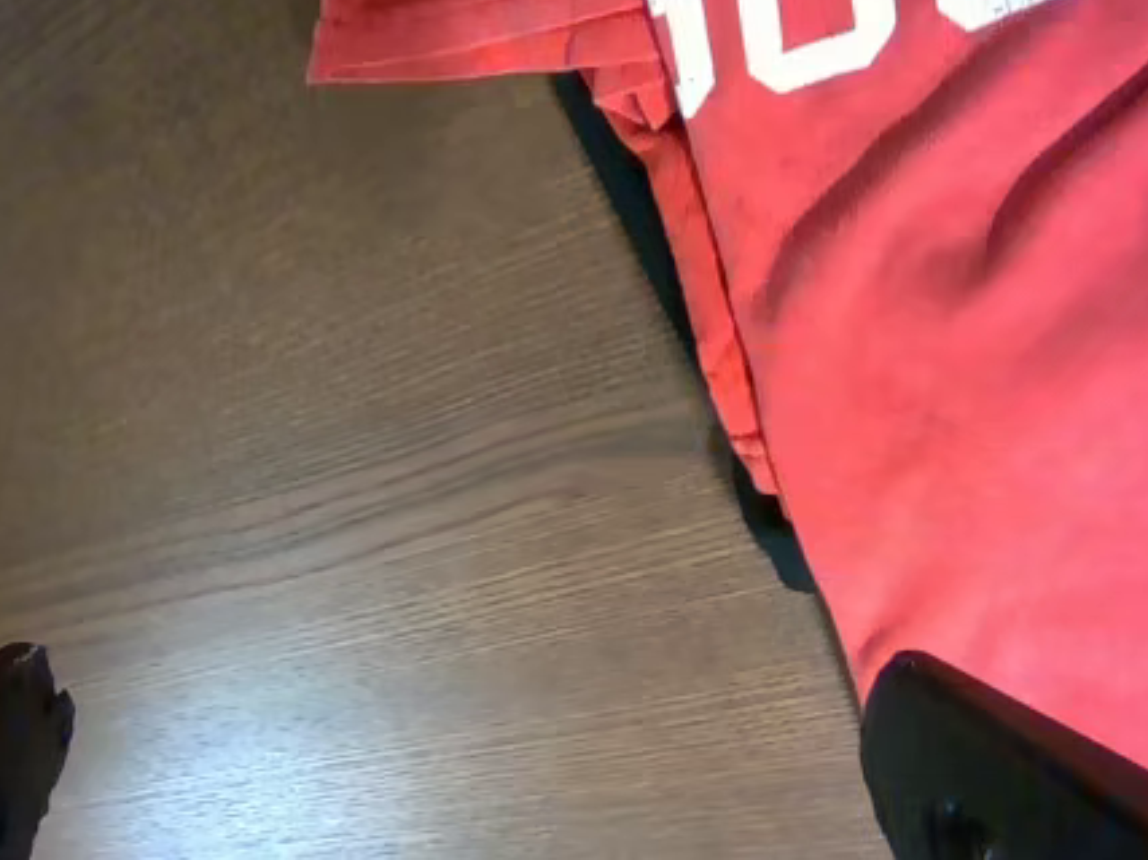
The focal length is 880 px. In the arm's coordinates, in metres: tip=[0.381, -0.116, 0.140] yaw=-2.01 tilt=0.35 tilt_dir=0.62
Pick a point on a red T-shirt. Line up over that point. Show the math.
Red T-shirt: at (969, 106)
Spot straight below the gripper: (637, 370)
Gap right in the picture ~ 0.064 m
Gap up in the picture ~ 0.066 m
Picture right, in the arm's axes = (cos(yaw), sin(yaw)) = (cos(-2.01), sin(-2.01)) = (-0.425, -0.905)
Picture up, in the arm's axes = (-sin(yaw), cos(yaw)) = (0.905, -0.425)
Move = gap right * picture right + gap up * picture up = 0.064 * (-0.425, -0.905) + 0.066 * (0.905, -0.425) = (0.033, -0.086) m
Goal = tip + move = (0.381, -0.116) + (0.033, -0.086) = (0.414, -0.202) m
Distance to move = sqrt(0.033**2 + (-0.086)**2) = 0.092 m
Lined up to begin with (within 0.02 m)? 0.092 >= 0.02, so no
